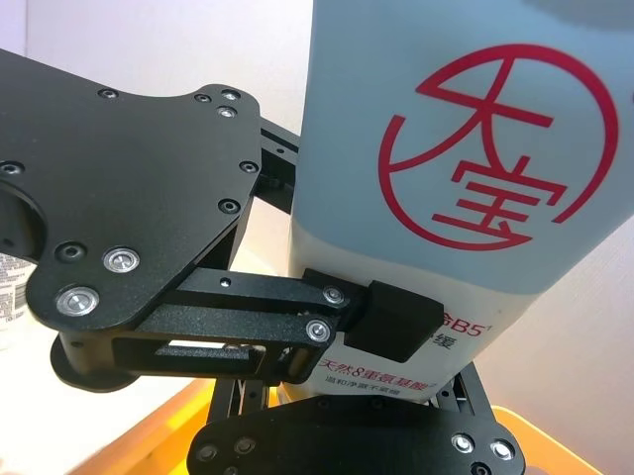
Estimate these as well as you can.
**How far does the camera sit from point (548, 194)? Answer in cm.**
~6.8cm

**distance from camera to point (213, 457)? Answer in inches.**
~4.1in

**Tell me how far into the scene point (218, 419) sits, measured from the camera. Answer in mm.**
~122mm

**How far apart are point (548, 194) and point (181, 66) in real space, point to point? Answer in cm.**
~45.7cm

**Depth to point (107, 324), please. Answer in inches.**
~2.6in

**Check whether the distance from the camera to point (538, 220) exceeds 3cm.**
yes

